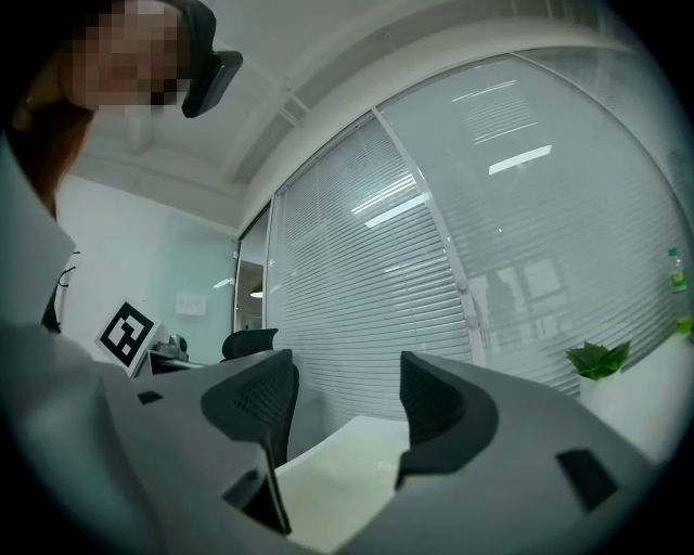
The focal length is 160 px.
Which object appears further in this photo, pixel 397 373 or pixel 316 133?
pixel 316 133

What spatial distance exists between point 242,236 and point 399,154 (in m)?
1.76

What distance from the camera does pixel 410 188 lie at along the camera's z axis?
0.54 m

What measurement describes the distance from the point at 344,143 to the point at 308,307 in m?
0.99

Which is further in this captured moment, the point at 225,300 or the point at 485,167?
the point at 225,300

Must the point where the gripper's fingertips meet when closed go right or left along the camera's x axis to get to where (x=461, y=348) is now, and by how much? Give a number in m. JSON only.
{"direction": "right", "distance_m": 0.305}

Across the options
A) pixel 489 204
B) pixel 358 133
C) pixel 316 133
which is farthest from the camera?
pixel 316 133

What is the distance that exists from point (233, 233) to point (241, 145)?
1.05 meters

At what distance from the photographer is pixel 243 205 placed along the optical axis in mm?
1874

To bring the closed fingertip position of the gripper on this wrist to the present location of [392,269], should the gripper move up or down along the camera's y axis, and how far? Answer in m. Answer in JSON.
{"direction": "up", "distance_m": 0.068}

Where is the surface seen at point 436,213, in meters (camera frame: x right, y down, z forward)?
(0.277, -0.192, 0.459)

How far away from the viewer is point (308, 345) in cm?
69.1

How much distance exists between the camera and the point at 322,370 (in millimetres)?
617

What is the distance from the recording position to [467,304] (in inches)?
14.33

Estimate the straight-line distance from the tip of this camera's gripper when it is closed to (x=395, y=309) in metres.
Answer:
0.42

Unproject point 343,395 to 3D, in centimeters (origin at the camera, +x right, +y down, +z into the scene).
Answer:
(-1.9, 45.8, 53.5)

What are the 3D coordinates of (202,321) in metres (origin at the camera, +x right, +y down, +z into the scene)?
(-1.281, 0.417, 1.126)

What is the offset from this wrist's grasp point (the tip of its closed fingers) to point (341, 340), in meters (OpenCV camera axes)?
(-0.020, 0.201, 0.487)

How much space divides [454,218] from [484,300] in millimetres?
249

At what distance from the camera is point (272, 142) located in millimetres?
1620

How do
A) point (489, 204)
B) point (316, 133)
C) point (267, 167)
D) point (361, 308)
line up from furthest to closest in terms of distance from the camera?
point (267, 167)
point (316, 133)
point (361, 308)
point (489, 204)

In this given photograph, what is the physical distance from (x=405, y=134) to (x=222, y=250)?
1.86 metres

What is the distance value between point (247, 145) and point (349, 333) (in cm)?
223.7

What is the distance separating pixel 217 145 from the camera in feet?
4.65

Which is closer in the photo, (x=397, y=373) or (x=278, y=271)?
(x=397, y=373)

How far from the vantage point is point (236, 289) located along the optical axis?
1.47 metres

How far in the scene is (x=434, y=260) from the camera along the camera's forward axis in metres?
0.45
